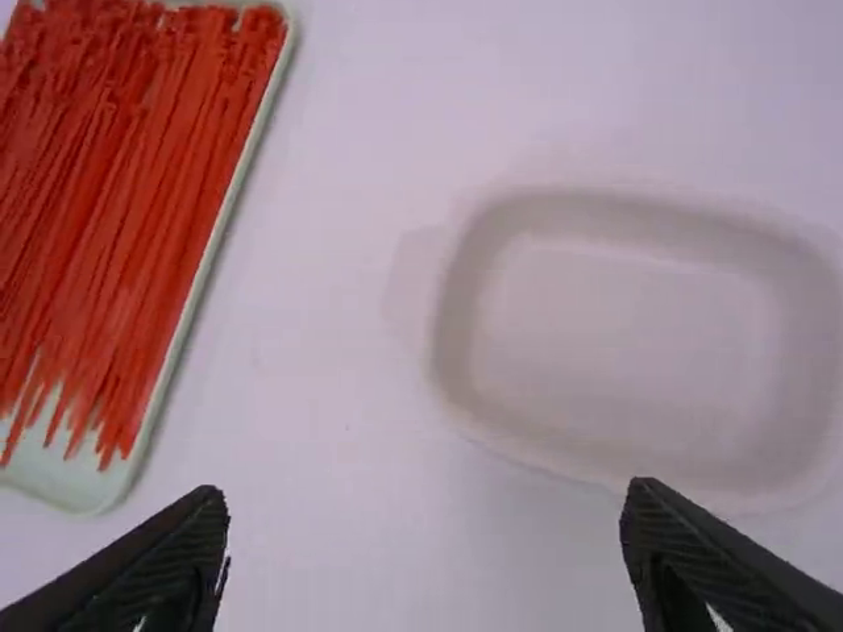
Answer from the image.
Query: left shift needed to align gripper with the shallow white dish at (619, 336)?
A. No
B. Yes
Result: A
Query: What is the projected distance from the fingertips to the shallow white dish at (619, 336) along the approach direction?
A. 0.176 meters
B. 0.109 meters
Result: A
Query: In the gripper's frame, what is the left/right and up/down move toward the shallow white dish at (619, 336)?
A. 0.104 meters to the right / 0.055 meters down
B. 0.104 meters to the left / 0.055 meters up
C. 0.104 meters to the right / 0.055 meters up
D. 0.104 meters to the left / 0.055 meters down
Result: A
